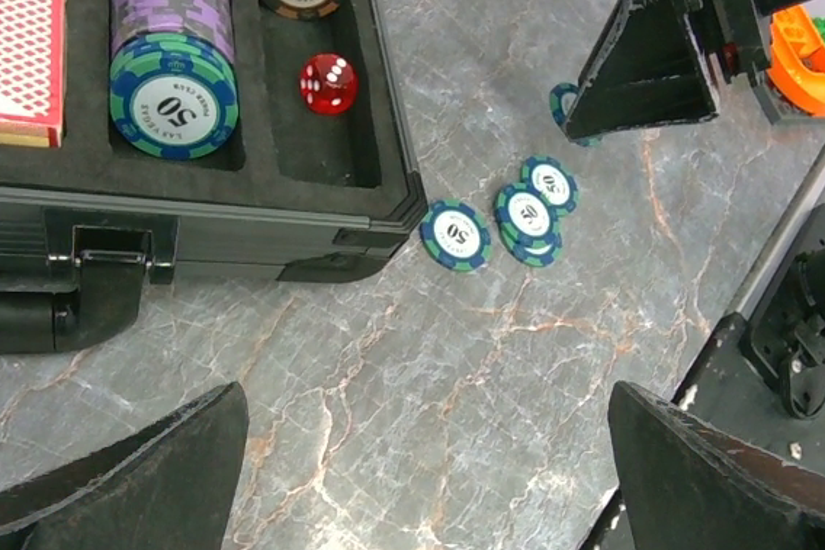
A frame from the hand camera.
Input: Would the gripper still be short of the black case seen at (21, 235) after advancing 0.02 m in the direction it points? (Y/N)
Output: Y
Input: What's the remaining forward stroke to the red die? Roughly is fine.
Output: The remaining forward travel before the fingers are even with the red die is 0.15 m.
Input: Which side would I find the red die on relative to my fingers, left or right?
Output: Compared with the jaws, the red die is off to the left.
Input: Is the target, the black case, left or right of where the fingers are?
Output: To bring the tool in line with the black case, nudge it left.
